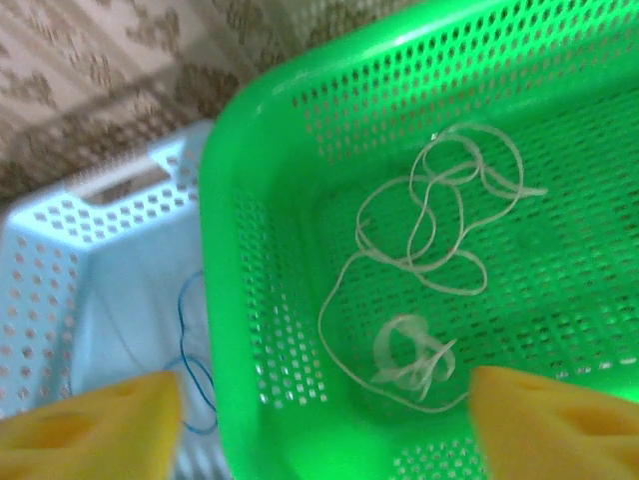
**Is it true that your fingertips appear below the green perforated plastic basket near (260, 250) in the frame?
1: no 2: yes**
2

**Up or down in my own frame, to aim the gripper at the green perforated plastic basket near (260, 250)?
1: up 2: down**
2

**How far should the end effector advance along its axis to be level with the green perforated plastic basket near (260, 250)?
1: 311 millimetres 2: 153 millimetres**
2

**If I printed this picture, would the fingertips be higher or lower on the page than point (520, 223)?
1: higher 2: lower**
2

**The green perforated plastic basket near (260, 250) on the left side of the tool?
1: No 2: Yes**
2

